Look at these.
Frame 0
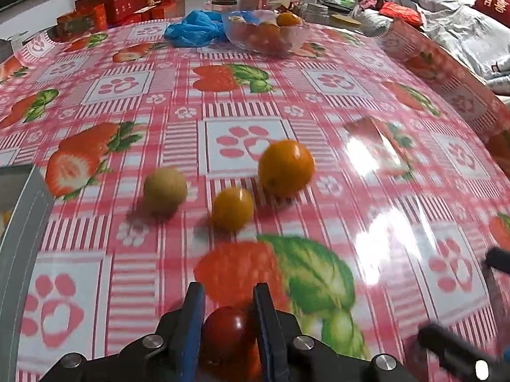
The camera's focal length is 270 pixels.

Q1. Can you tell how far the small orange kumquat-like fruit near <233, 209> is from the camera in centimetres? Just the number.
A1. 14.2

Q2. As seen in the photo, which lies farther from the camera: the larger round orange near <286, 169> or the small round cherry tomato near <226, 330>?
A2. larger round orange

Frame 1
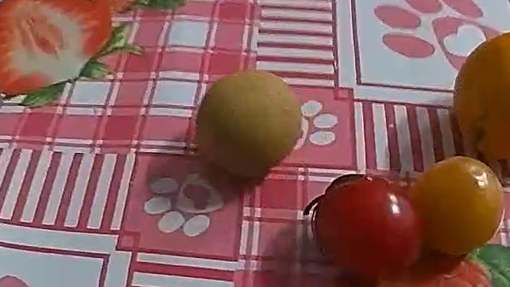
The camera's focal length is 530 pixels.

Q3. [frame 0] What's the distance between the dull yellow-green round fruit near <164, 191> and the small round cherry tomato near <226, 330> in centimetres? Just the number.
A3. 8.3

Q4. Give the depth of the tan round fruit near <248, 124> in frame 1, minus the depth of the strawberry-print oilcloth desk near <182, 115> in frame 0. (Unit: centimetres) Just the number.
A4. -9.5

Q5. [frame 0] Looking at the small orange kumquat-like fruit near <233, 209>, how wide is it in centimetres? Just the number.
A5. 2.2

